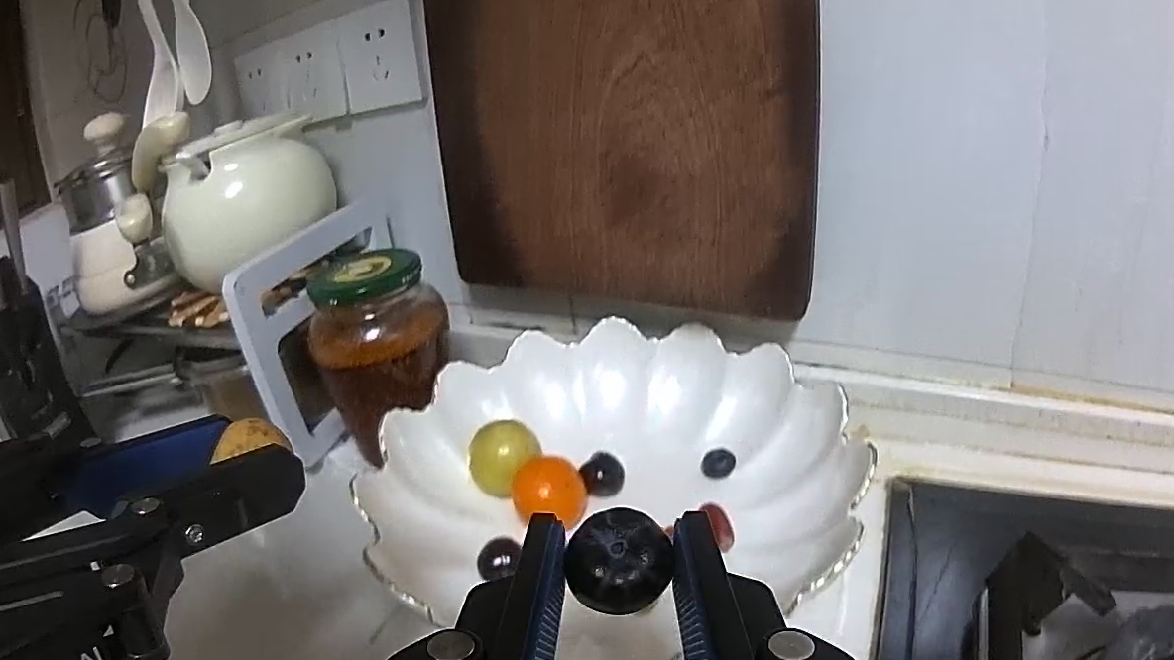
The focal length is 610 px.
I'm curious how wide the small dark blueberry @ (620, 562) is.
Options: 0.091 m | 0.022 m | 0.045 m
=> 0.022 m
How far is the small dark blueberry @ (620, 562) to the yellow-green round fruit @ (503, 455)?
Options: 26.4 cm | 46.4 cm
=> 26.4 cm
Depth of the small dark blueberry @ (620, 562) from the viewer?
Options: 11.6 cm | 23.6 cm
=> 11.6 cm
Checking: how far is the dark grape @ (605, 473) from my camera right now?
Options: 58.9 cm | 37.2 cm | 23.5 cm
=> 37.2 cm
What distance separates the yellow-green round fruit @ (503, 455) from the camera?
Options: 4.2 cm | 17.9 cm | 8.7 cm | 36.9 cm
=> 36.9 cm
